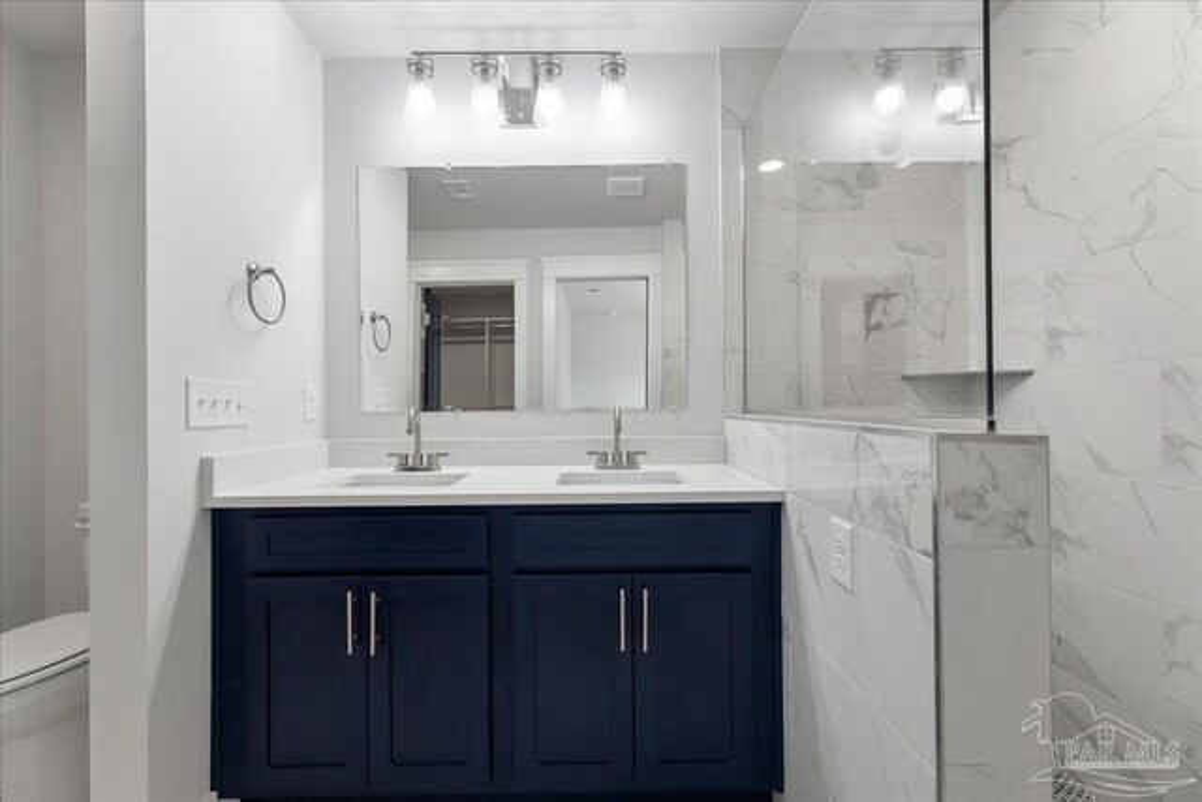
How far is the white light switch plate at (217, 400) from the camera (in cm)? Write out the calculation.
Endpoints: (186, 403), (249, 403)
Physical span ≈ 16.0 cm
Span in pixels = 249 - 186 = 63 px
Focal length ≈ 600 px
Depth = focal length · physical span / span in pixels = 600 · 16.0 / 63 = 152.4 cm
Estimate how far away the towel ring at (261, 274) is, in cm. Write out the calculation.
Endpoints: (266, 265), (267, 326)
Physical span ≈ 16.6 cm
Span in pixels = √((267 - 266)² + (326 - 265)²) = 61 px
Depth = focal length · physical span / span in pixels = 600 · 16.6 / 61 = 163.3 cm
